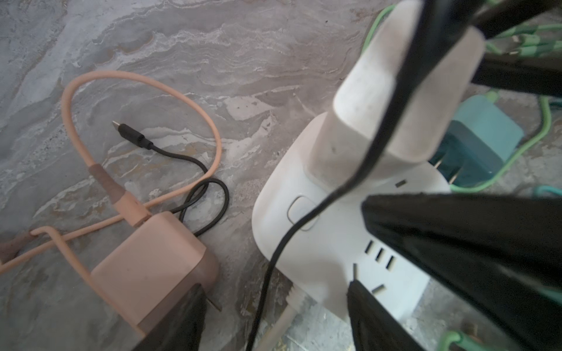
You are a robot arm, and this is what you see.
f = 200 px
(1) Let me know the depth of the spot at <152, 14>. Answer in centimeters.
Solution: 16.9 centimetres
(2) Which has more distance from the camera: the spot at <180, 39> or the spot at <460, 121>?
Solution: the spot at <180, 39>
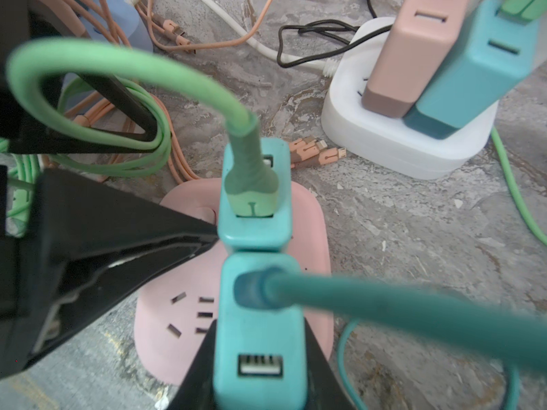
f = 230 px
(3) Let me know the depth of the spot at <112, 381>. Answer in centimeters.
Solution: 12.5 centimetres
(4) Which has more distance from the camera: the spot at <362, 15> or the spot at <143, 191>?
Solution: the spot at <362, 15>
